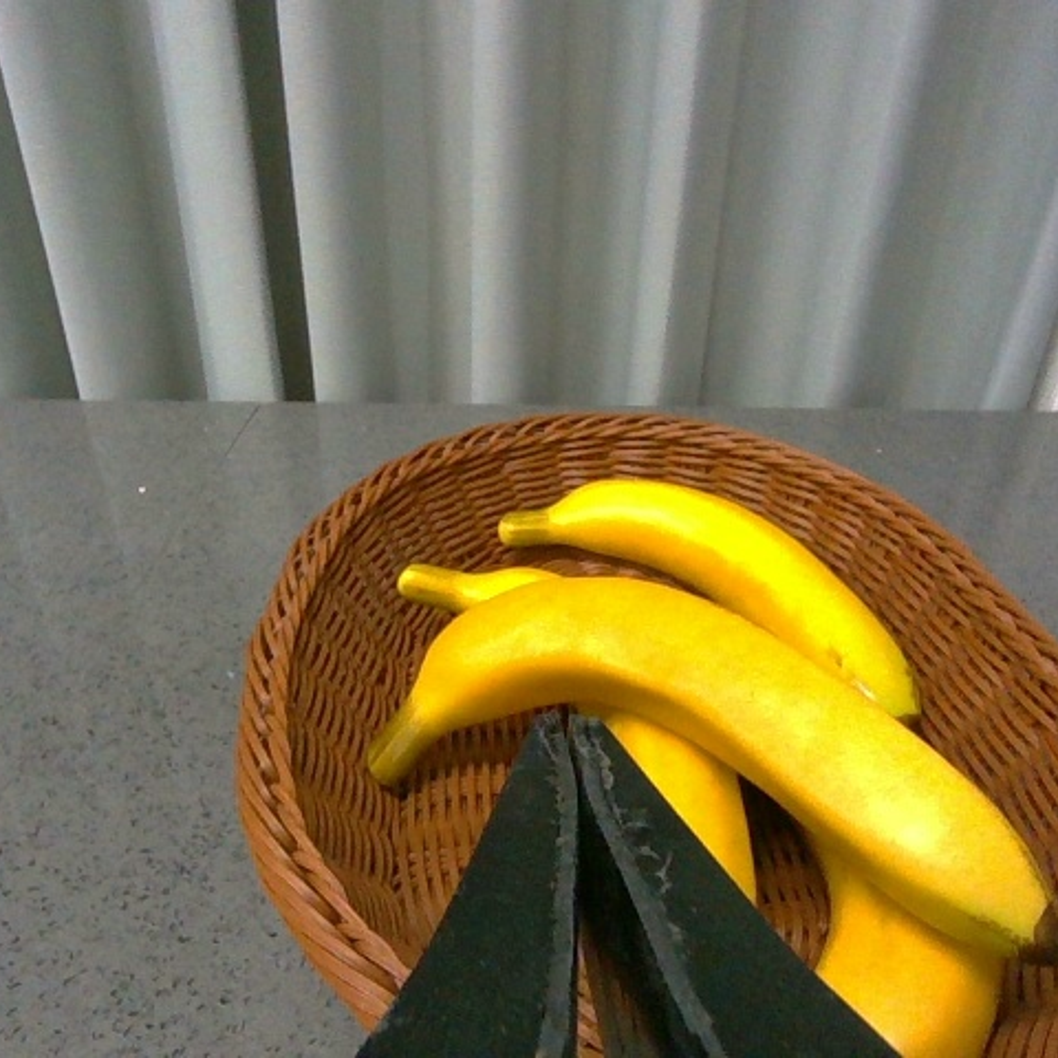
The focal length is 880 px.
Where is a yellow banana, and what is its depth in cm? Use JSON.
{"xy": [679, 530], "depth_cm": 38.5}
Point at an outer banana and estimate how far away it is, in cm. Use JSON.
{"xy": [642, 649], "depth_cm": 26.3}
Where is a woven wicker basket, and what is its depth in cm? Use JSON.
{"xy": [362, 860], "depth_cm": 25.9}
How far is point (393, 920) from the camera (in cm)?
24.9
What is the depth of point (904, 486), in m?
0.519
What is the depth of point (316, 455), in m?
0.557
